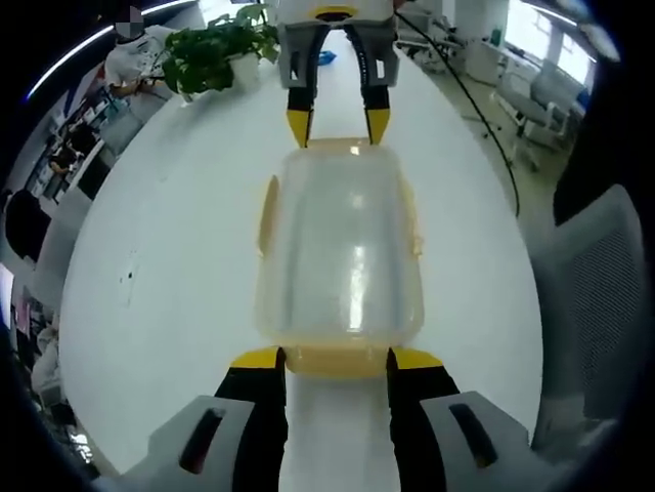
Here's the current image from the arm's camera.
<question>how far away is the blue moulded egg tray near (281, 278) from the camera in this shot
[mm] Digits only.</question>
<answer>Can't see any blue moulded egg tray</answer>
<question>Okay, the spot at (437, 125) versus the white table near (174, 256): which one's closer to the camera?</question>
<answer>white table near (174, 256)</answer>
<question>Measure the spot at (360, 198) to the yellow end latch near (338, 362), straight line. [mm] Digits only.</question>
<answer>149</answer>
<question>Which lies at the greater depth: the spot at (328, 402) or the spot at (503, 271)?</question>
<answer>spot at (503, 271)</answer>
